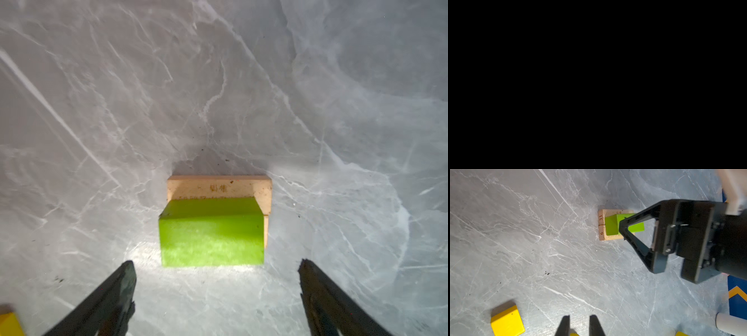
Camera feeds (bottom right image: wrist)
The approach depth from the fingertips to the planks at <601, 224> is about 7.0 inches.
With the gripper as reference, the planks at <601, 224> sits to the right.
